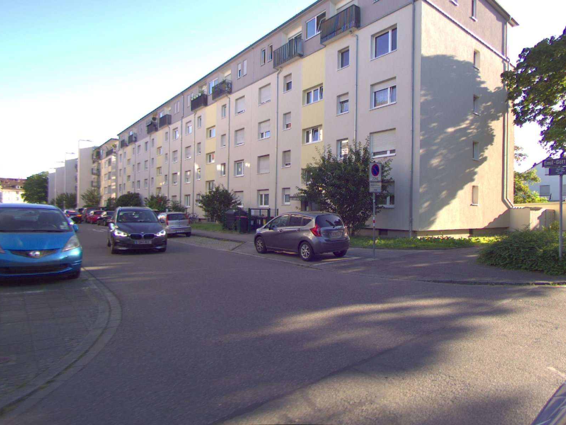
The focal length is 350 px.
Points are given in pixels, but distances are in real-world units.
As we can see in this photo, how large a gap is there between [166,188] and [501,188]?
37941 millimetres

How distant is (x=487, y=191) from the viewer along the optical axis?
73.4 feet

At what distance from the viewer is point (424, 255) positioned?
11772mm

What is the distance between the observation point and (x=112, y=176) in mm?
72179

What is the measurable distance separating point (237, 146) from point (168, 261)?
23.1 metres

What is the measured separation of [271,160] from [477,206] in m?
15.0

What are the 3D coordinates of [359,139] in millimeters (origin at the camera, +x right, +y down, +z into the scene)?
(4561, -4167, 20734)

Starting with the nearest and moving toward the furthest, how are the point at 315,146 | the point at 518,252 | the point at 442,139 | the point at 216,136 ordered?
the point at 518,252, the point at 442,139, the point at 315,146, the point at 216,136

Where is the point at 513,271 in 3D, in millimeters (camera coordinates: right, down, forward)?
(5994, 1472, 8997)

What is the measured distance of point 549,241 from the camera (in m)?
9.66

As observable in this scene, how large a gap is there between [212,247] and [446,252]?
9390mm

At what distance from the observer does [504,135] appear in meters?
23.9

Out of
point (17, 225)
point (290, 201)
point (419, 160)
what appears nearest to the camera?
point (17, 225)

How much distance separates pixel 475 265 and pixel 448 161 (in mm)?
10930

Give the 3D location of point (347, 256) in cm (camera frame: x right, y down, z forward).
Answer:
(216, 142, 1174)

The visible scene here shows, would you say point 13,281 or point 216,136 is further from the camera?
point 216,136

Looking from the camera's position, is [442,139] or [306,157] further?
[306,157]

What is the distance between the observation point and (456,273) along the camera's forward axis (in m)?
8.79

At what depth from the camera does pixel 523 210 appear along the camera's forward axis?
24.4 metres

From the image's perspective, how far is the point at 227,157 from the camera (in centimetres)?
3339

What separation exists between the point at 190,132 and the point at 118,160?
3352 centimetres

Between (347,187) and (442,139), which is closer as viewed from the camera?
(347,187)

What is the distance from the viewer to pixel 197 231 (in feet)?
78.8
